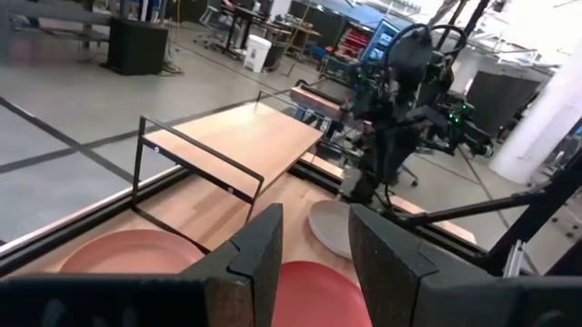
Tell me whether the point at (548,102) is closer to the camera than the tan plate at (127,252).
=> No.
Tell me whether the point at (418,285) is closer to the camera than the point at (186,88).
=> Yes.
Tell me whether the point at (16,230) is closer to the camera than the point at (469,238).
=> No.
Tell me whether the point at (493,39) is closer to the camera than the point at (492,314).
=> No.
